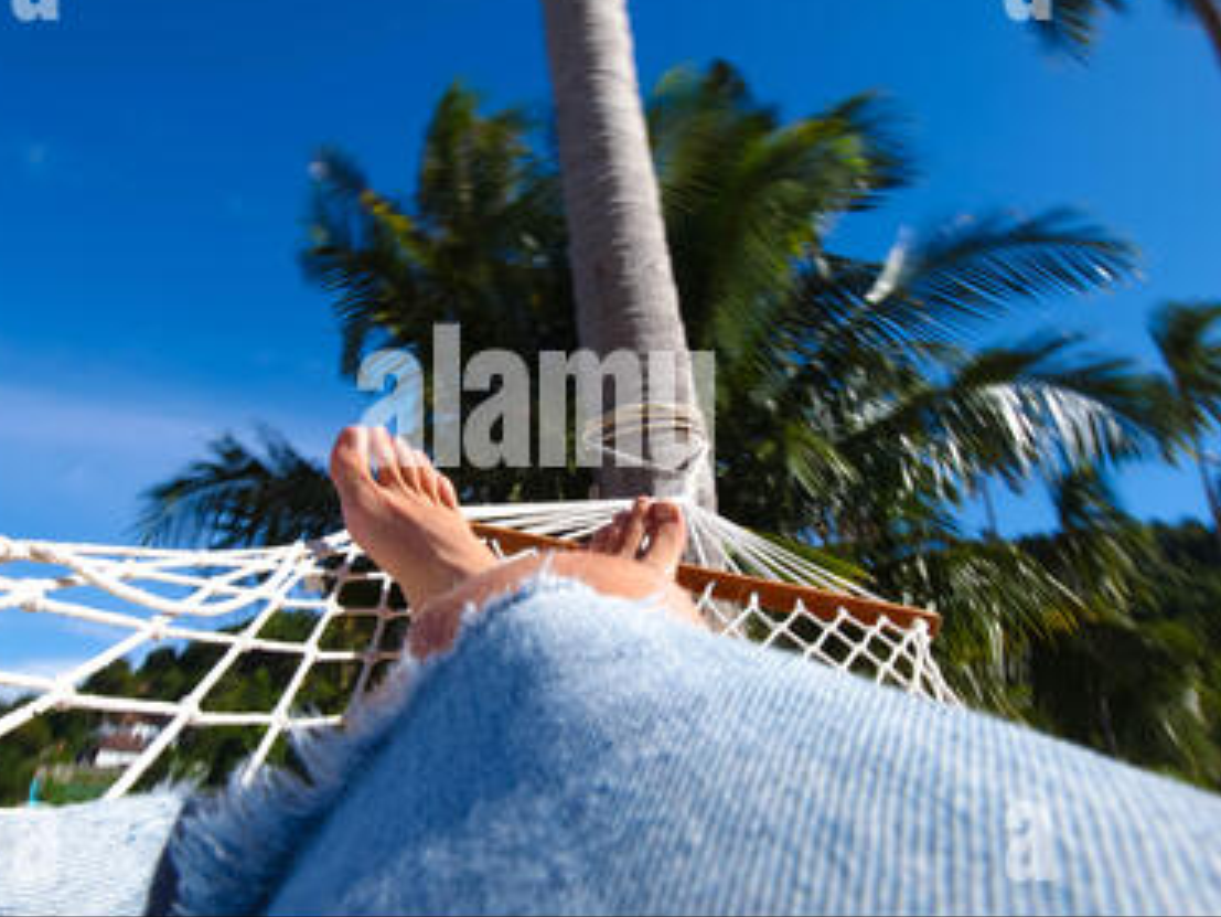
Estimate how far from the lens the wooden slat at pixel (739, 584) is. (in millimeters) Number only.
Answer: 1395
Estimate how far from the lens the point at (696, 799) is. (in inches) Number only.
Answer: 19.3
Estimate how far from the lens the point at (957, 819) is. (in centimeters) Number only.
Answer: 47.5
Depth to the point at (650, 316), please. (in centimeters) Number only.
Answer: 188.2
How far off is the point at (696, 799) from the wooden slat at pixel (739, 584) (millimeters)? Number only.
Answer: 934
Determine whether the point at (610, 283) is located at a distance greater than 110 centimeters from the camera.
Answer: yes
